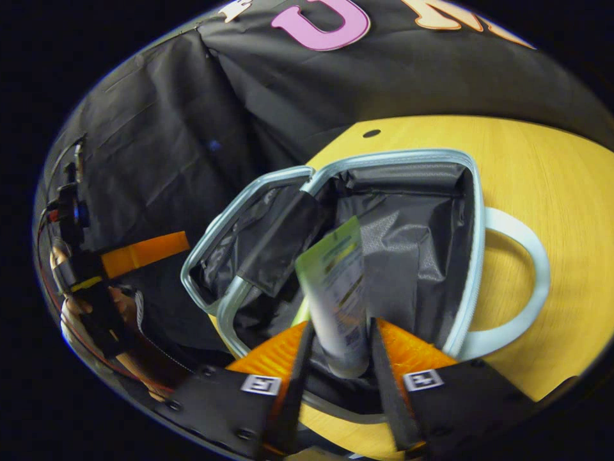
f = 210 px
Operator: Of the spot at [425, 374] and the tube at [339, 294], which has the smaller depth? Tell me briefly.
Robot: Should be the spot at [425, 374].
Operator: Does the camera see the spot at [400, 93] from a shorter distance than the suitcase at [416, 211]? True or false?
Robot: False
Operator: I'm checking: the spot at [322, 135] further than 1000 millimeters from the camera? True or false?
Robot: False
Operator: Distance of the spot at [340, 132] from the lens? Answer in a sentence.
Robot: It's 620 millimeters away.
